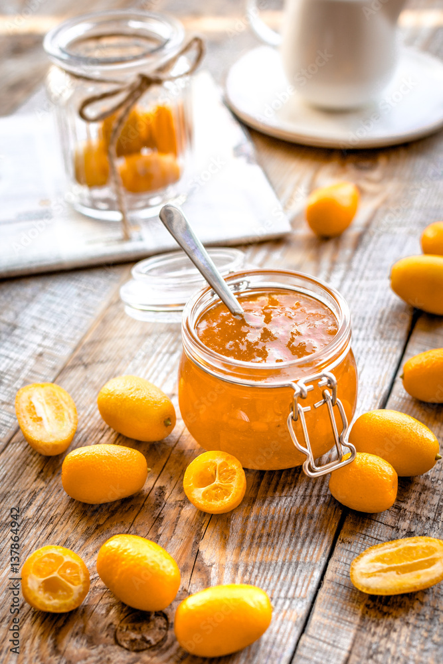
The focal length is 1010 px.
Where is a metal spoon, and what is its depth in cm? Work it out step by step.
Position in the image: (198, 256)
Endpoints: (164, 206), (242, 317)
Size in the image = sqrt((242 - 164)^2 + (317 - 206)^2) = 136 px
Real size ≈ 6.3 cm
Distance from the camera = focal length * real size / size in the image = 1010 * 6.3 / 136 = 46.8 cm
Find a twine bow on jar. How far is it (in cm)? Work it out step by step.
Position in the image: (129, 104)
Endpoints: (123, 238), (194, 36)
Size in the image = sqrt((194 - 123)^2 + (238 - 36)^2) = 214 px
Real size ≈ 12.6 cm
Distance from the camera = focal length * real size / size in the image = 1010 * 12.6 / 214 = 59.5 cm
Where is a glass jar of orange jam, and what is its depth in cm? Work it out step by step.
Position in the image: (266, 366)
Endpoints: (238, 458), (294, 273)
Size in the image = sqrt((294 - 238)^2 + (458 - 273)^2) = 193 px
Real size ≈ 8.6 cm
Distance from the camera = focal length * real size / size in the image = 1010 * 8.6 / 193 = 45.0 cm
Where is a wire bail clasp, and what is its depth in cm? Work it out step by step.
Position in the image: (331, 404)
Endpoints: (313, 375), (327, 472)
Size in the image = sqrt((327 - 313)^2 + (472 - 375)^2) = 98 px
Real size ≈ 4.1 cm
Distance from the camera = focal length * real size / size in the image = 1010 * 4.1 / 98 = 42.3 cm
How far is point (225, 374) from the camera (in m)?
0.436
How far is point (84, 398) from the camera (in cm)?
50.4
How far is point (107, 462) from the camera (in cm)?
44.2
